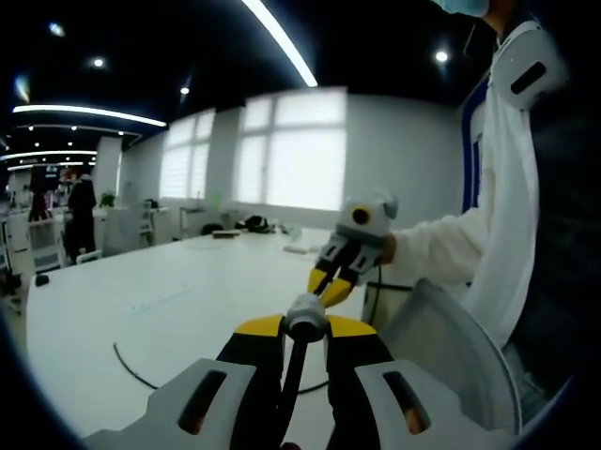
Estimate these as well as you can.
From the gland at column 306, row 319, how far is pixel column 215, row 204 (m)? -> roughly 3.28 metres
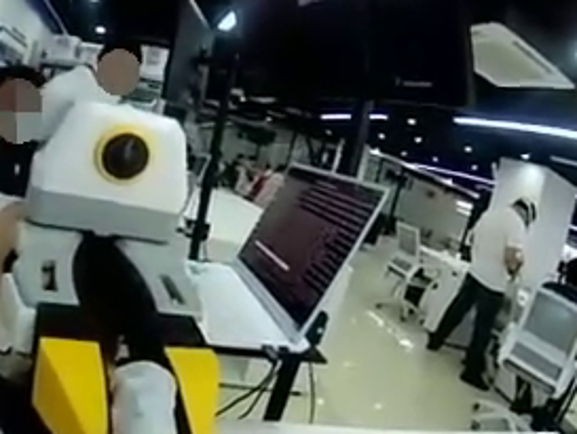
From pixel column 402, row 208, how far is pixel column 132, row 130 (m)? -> roughly 5.81 metres
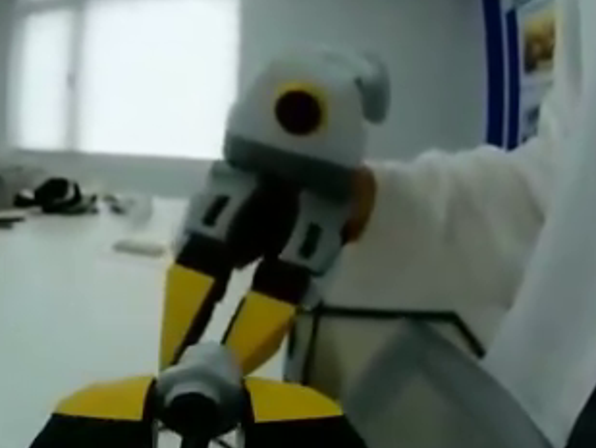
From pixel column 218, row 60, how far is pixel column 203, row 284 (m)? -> roughly 2.44 metres
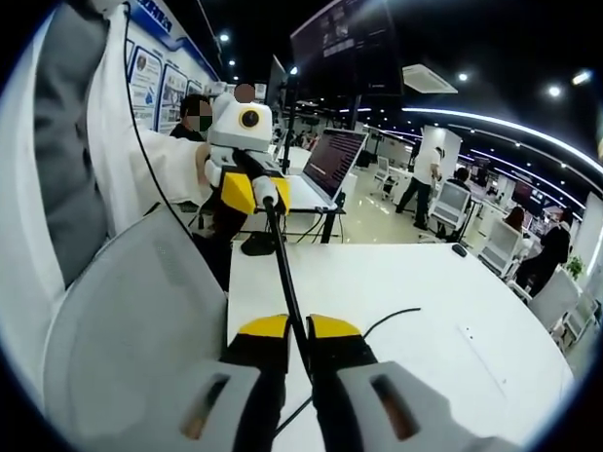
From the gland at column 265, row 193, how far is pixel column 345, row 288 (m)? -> roughly 0.43 metres
